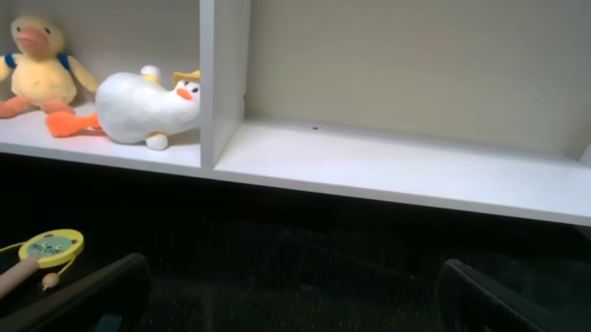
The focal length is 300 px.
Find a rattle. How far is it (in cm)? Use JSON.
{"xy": [52, 249], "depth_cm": 30.7}
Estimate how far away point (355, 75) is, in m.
0.454
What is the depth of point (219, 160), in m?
0.338
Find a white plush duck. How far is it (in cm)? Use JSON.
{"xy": [144, 113], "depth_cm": 32.1}
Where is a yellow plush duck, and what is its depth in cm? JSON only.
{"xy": [43, 87], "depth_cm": 37.5}
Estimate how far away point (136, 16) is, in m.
0.408
